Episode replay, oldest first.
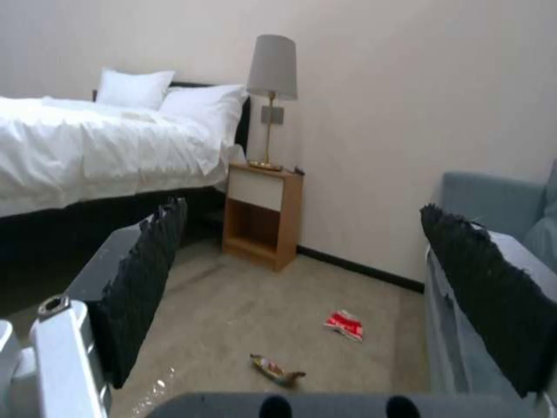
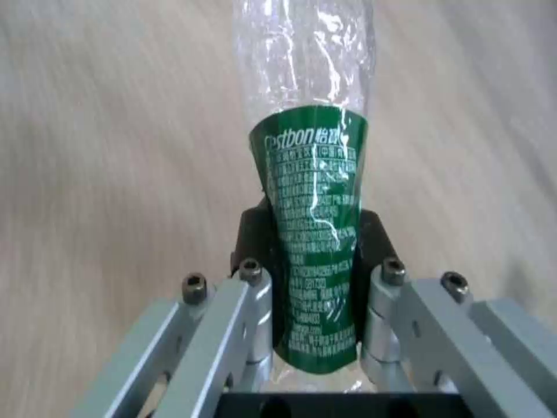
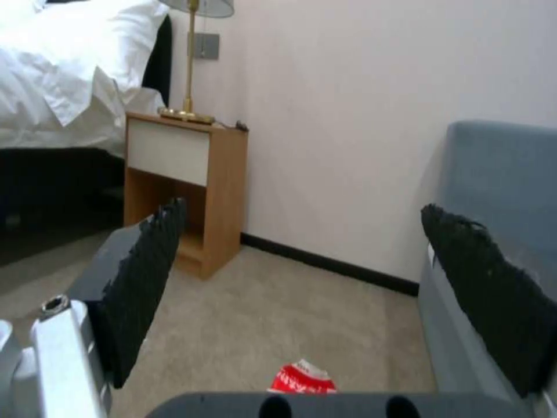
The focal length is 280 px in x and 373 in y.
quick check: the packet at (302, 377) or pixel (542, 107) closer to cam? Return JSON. {"value": "packet at (302, 377)"}
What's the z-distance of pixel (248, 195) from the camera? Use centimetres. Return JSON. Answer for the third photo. {"value_cm": 143}
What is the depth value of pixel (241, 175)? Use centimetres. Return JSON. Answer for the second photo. {"value_cm": 33}
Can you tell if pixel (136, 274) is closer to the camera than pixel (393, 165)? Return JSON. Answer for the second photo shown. {"value": true}
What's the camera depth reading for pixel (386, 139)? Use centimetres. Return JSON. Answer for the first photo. {"value_cm": 177}
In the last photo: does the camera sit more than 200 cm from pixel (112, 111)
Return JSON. {"value": false}
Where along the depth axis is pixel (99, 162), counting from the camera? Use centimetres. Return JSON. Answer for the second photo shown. {"value_cm": 25}
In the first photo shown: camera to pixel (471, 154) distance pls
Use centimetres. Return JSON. {"value_cm": 159}
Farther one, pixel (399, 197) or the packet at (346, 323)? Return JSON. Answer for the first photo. {"value": "pixel (399, 197)"}
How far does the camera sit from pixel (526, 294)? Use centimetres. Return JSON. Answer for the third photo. {"value_cm": 8}
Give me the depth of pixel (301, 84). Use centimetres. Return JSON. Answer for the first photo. {"value_cm": 197}
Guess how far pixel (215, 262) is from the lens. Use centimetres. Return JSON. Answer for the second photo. {"value_cm": 31}
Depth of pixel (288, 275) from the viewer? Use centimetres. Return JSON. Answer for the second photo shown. {"value_cm": 10}
